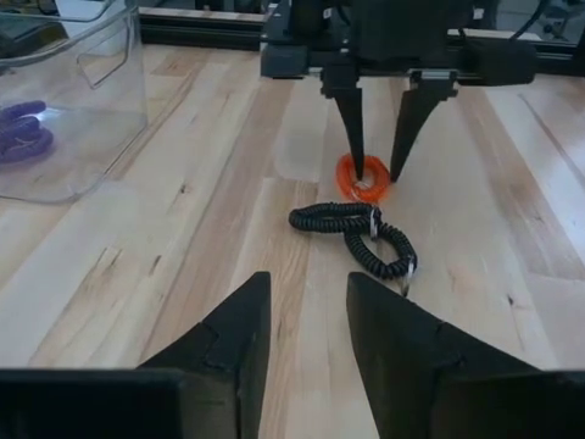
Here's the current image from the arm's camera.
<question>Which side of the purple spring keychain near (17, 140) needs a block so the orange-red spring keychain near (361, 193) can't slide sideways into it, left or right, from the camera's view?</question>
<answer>Right</answer>
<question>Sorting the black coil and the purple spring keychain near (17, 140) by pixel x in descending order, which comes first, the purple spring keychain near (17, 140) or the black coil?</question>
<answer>The black coil</answer>
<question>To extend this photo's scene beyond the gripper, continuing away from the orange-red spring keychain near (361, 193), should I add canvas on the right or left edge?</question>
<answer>Left</answer>
